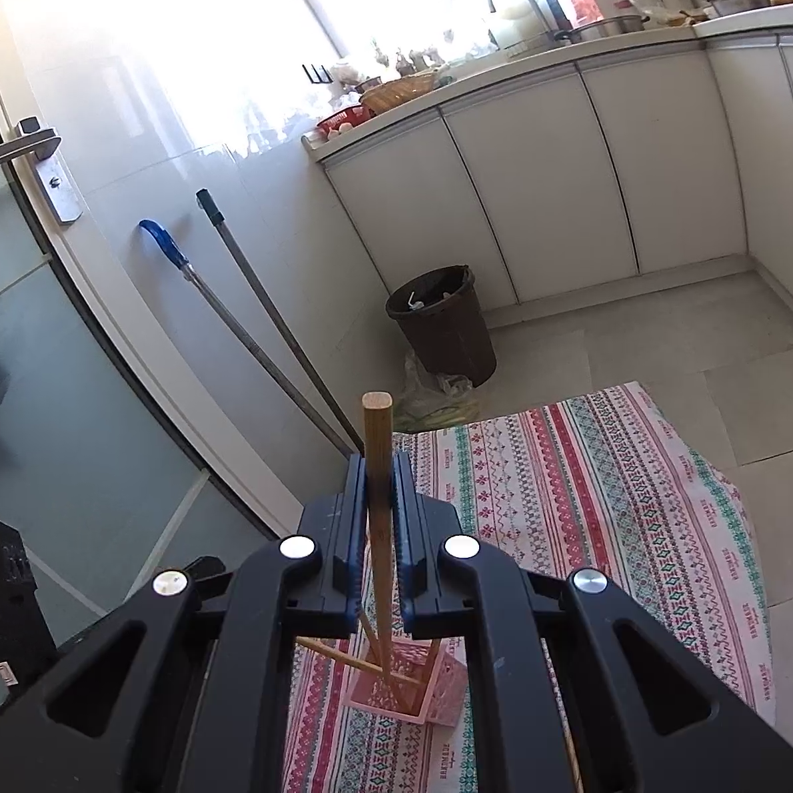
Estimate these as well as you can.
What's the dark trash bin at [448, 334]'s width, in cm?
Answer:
21.2 centimetres
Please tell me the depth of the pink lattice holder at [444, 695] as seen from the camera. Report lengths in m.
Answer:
0.269 metres
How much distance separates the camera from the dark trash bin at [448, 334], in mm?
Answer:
1051 millimetres
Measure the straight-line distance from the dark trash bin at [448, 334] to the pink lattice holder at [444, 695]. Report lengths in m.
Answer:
0.873 metres
